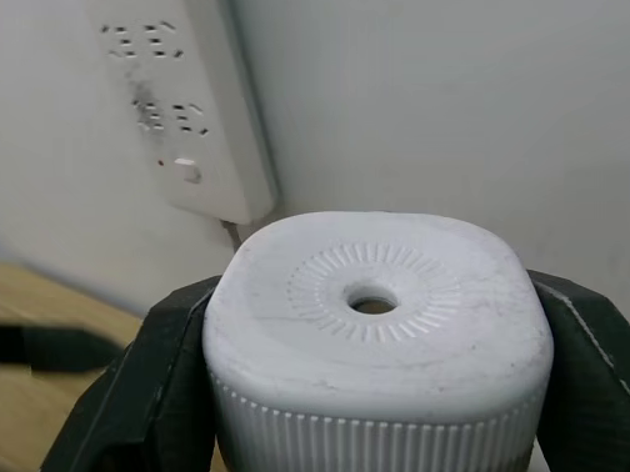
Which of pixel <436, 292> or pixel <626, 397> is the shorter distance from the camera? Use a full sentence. Comparing pixel <436, 292> and pixel <626, 397>, the smaller distance from the camera belongs to pixel <626, 397>.
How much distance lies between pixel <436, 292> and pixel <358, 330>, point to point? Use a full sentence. The distance separating pixel <436, 292> and pixel <358, 330> is roughly 1.7cm.
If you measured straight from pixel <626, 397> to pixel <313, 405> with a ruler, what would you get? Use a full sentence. The Euclidean distance from pixel <626, 397> to pixel <313, 405> measures 3.9cm.
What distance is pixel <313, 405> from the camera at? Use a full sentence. In this image, the depth of pixel <313, 405> is roughly 6.4cm.
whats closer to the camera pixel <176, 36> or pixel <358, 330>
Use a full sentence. Comparing how far pixel <176, 36> and pixel <358, 330> are from the camera, the nearer is pixel <358, 330>.
